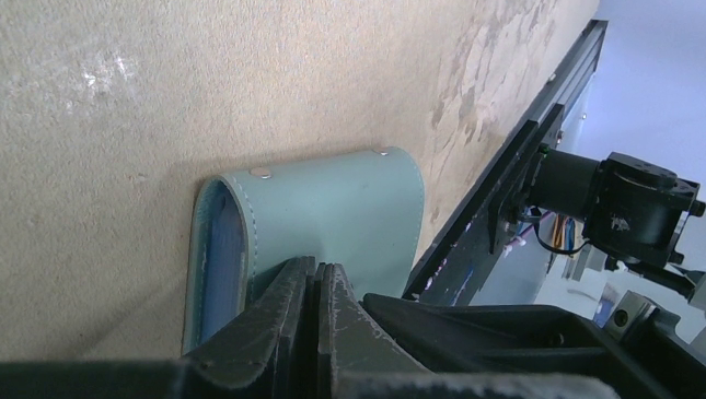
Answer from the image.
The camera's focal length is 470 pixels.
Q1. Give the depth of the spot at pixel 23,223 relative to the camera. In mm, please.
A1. 99 millimetres

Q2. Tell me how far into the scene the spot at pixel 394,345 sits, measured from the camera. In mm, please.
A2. 82 millimetres

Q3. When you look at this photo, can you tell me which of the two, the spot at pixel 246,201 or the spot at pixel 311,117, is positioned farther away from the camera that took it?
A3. the spot at pixel 311,117

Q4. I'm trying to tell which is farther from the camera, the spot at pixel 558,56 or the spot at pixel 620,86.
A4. the spot at pixel 620,86

